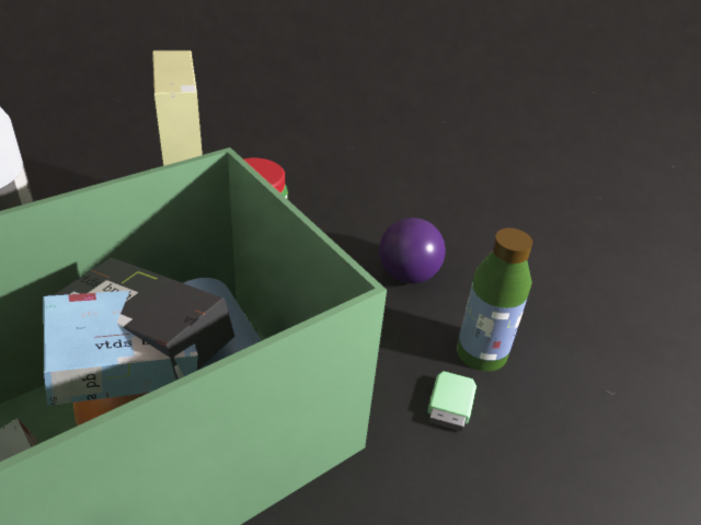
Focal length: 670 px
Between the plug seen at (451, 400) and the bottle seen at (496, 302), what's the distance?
A string stretched from the plug seen at (451, 400) to the bottle seen at (496, 302) would measure 9.1 cm.
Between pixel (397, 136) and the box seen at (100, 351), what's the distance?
A string stretched from pixel (397, 136) to the box seen at (100, 351) would measure 59.9 cm.
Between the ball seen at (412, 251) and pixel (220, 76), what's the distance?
A string stretched from the ball seen at (412, 251) to pixel (220, 76) would measure 53.3 cm.
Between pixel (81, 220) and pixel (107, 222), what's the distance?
A string stretched from pixel (81, 220) to pixel (107, 222) would measure 2.0 cm.
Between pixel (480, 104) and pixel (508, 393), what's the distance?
A string stretched from pixel (480, 104) to pixel (508, 393) would measure 56.6 cm.
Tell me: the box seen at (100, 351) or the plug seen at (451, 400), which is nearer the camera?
The box seen at (100, 351) and the plug seen at (451, 400) differ in depth, and the closer of them is the box.
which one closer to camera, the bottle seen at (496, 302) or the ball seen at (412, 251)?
Measured from the camera, the closer of the bottle seen at (496, 302) and the ball seen at (412, 251) is the bottle.
